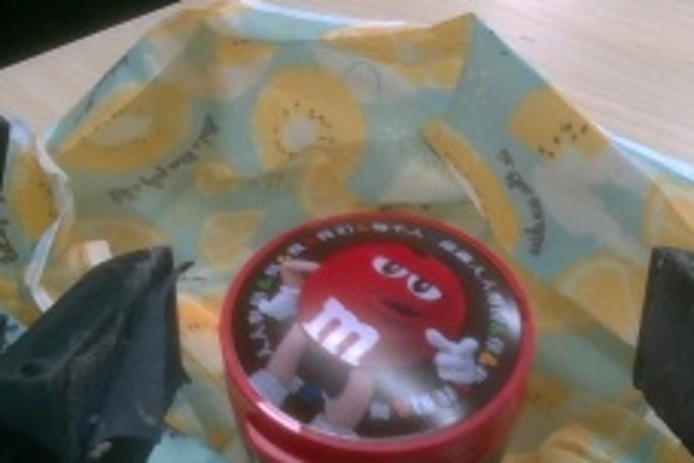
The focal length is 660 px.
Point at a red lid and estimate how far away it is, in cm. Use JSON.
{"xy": [382, 339], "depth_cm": 12.7}
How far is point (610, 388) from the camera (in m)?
0.199
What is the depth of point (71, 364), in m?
0.065
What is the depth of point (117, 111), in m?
0.215
